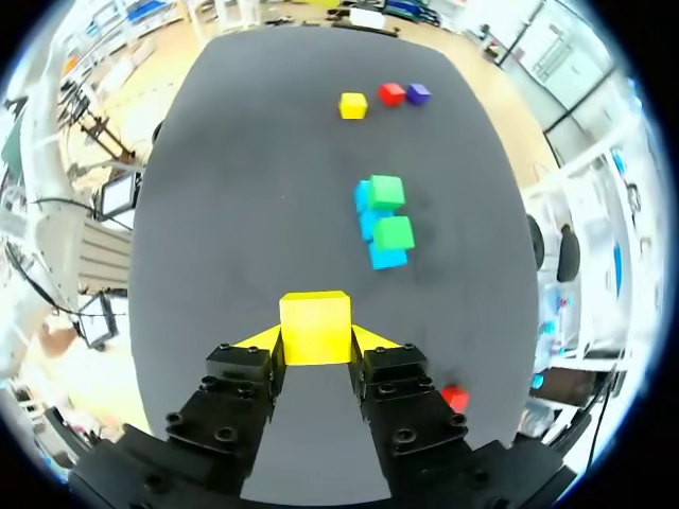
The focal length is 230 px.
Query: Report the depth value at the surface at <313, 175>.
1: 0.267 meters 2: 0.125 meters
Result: 1
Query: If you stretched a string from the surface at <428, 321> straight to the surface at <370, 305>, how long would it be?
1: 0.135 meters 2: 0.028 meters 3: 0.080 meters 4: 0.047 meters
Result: 3
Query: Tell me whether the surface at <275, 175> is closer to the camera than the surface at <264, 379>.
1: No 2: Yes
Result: 1
